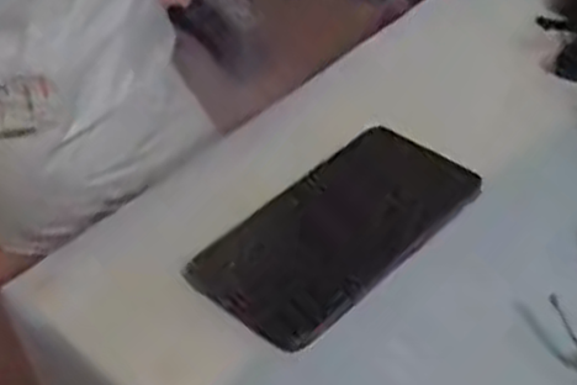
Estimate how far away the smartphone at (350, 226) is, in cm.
50.8
